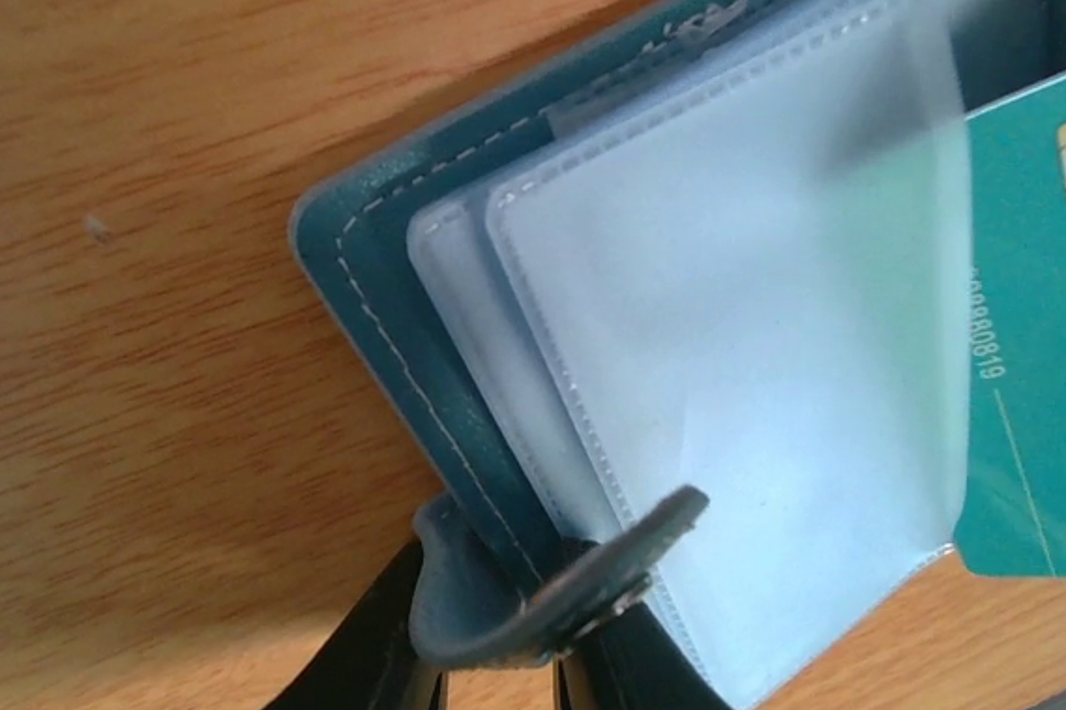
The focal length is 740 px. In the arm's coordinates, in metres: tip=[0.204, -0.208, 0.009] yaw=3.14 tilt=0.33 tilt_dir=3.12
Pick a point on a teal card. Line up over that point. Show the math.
Teal card: at (1033, 508)
Going straight down, the gripper lands at: (500, 580)
Error right in the image ≈ 0.075 m
Error up in the image ≈ 0.003 m
Image right, in the arm's axes = (cos(yaw), sin(yaw)) = (cos(3.14), sin(3.14)) = (-1.000, 0.002)
Image up, in the arm's axes = (-sin(yaw), cos(yaw)) = (-0.002, -1.000)
Move = error right × image right + error up × image up = 0.075 × (-1.000, 0.002) + 0.003 × (-0.002, -1.000) = (-0.075, -0.003) m
Target = tip + move = (0.204, -0.208) + (-0.075, -0.003) = (0.129, -0.211) m
Distance to move = √((-0.075)² + (-0.003)²) = 0.075 m
Lined up to begin with (within 0.02 m)? 0.075 ≥ 0.02, so no
